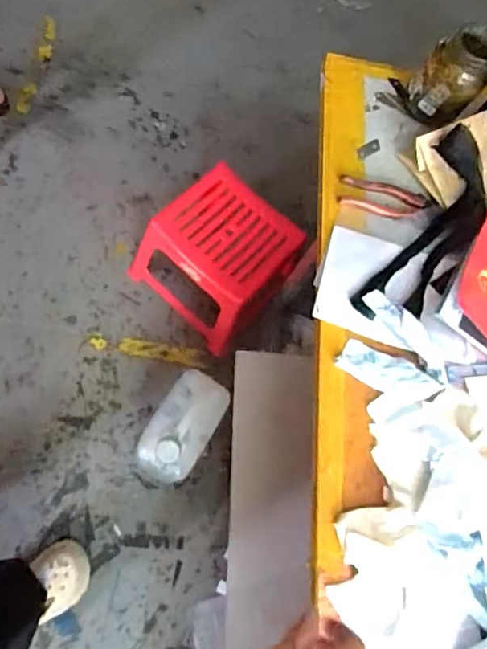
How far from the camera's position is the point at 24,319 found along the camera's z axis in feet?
4.228

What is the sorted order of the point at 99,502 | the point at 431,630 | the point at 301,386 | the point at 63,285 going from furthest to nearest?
1. the point at 63,285
2. the point at 99,502
3. the point at 301,386
4. the point at 431,630

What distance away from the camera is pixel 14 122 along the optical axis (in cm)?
142.4

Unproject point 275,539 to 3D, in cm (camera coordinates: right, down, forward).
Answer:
(5.5, 37.8, 104.4)

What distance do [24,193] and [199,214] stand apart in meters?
0.509

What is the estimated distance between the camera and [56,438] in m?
1.212

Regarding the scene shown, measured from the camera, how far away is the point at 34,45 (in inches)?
59.55

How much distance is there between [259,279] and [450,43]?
585 millimetres

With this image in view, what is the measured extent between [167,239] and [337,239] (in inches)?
21.53

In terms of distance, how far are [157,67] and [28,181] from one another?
1.683 ft

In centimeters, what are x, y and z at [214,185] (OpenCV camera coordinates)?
(-6.6, -31.0, 120.8)

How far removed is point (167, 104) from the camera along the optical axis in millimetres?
1549

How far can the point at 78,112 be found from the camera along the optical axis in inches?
58.55

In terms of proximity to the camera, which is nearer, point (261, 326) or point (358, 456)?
point (358, 456)

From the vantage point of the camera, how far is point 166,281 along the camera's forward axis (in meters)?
1.398

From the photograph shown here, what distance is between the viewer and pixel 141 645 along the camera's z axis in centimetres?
112.7

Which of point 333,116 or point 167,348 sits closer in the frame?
point 333,116

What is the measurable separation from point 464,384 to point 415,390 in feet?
0.186

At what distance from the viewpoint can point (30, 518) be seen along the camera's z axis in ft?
3.797

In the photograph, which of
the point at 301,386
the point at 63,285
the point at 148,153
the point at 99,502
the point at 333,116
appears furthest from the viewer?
the point at 148,153

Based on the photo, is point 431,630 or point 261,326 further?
point 261,326

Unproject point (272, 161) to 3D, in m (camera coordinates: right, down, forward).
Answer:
(0.080, -0.469, 1.551)

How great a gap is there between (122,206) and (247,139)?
419mm
